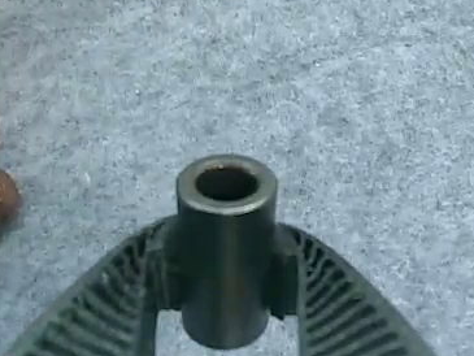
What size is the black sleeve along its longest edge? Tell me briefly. I'd say 4.0 centimetres.
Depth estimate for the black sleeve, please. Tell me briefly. Roughly 10.9 centimetres from the viewpoint.
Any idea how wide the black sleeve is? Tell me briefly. Approximately 1.9 centimetres.
